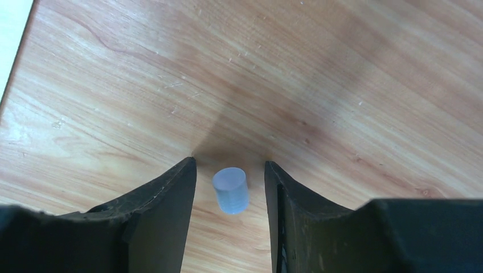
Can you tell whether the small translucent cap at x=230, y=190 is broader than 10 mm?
yes
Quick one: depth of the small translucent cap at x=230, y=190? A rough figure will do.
approx. 153 mm
